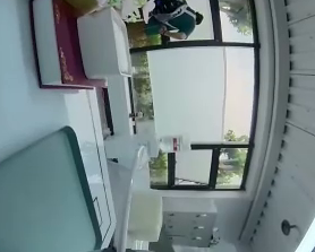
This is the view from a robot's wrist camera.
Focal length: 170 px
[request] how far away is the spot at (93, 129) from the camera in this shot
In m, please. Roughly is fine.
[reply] 0.43 m
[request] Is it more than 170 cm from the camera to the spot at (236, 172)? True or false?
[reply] true
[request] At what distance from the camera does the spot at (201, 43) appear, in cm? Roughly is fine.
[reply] 282 cm
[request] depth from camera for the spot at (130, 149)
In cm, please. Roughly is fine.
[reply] 255 cm
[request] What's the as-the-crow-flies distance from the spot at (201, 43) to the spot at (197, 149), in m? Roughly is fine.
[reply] 1.82 m
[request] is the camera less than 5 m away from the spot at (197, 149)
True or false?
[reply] true
